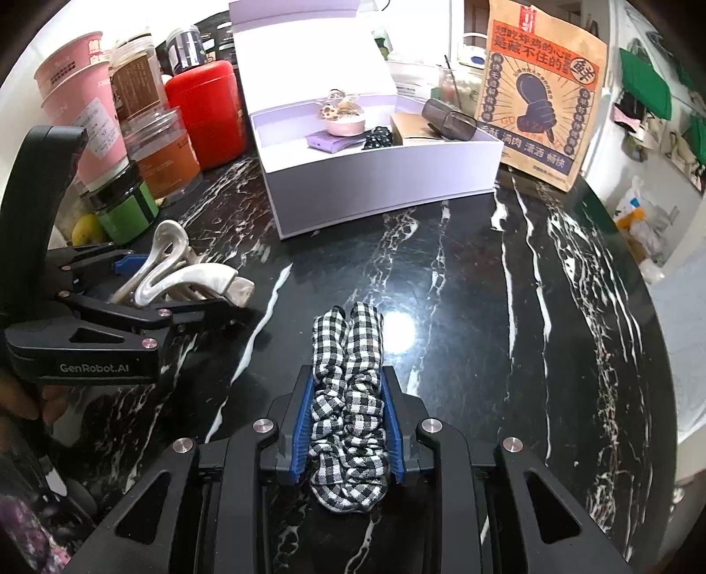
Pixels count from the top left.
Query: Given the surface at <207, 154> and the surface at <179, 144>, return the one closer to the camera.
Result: The surface at <179, 144>.
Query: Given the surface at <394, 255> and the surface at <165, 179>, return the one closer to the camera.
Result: The surface at <394, 255>.
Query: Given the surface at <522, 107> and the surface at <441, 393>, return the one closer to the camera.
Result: The surface at <441, 393>.
